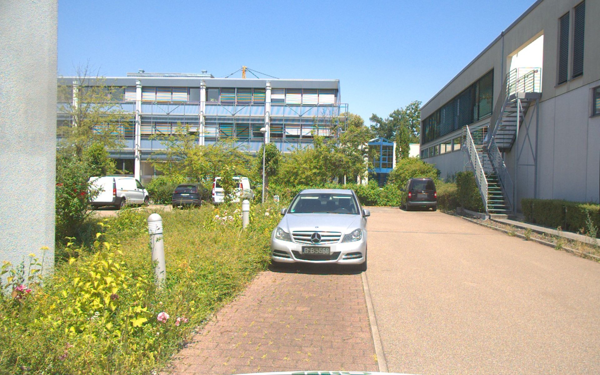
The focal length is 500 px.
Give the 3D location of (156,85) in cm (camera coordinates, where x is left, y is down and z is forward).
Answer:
(1369, -864, 4637)

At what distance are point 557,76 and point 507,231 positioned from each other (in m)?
7.07

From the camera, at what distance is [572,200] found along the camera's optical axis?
17.6 metres

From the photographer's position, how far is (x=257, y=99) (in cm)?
5188

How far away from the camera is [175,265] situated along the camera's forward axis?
661 cm

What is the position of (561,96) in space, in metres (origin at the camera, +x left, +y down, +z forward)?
(-10.20, -3.34, 20.08)

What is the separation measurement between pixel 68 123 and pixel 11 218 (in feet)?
121

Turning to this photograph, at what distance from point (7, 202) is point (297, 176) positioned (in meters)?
27.2

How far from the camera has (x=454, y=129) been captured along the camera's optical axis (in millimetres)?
40342

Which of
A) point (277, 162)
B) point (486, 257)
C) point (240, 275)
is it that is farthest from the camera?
point (277, 162)

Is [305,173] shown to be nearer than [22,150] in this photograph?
No

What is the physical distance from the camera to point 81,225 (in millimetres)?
16710

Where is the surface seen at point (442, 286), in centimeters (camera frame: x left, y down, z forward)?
(-217, 153, 795)

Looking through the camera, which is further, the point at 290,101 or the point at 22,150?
the point at 290,101

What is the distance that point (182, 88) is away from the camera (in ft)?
152

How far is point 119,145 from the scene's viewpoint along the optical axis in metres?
42.7

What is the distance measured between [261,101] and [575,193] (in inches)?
1463

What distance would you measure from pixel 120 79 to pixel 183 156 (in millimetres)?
14098

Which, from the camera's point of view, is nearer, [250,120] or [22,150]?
[22,150]

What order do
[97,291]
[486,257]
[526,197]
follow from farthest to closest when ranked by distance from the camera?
1. [526,197]
2. [486,257]
3. [97,291]

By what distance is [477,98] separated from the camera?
33.8m

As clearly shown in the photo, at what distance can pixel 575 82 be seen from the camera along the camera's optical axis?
61.7 ft

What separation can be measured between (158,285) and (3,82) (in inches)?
235
